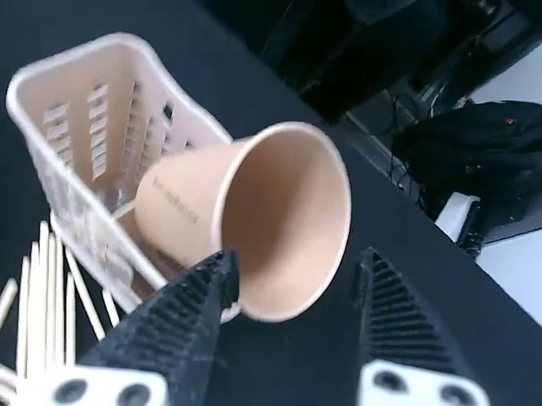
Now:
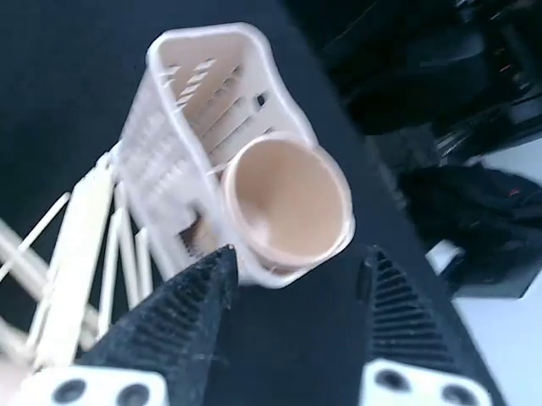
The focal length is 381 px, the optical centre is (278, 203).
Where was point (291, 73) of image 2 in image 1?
[223, 74]
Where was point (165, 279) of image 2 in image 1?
hidden
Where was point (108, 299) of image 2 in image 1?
hidden
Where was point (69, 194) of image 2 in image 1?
[17, 279]
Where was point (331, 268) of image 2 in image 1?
hidden
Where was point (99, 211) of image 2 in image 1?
[53, 283]
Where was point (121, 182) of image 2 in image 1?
[68, 245]
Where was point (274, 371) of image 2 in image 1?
[297, 391]
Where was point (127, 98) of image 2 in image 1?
hidden
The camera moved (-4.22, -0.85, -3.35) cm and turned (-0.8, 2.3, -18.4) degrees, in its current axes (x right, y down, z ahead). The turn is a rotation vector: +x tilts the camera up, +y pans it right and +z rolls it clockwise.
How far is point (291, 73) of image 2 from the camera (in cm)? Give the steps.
Same point in image 1: (223, 74)
Lens distortion: small
With the camera's turn undone = (223, 74) rotated by (0.8, -2.3, 18.4) degrees = (252, 54)
Shift in x = 252 − 291 = -39 px
Pixels from centre = 252 − 278 = -26 px
Depth = (focal length × move right − pixels from centre × move ahead) ÷ shift = (381 × (-4.22) − (-26) × (-3.35)) ÷ (-39) = (-1607.82 − 87.1) ÷ (-39) = -1694.92 ÷ (-39) = 43.5 cm
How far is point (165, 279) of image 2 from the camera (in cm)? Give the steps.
Same point in image 1: hidden, so can't triangulate
Depth by eye ≈ 32.4 cm
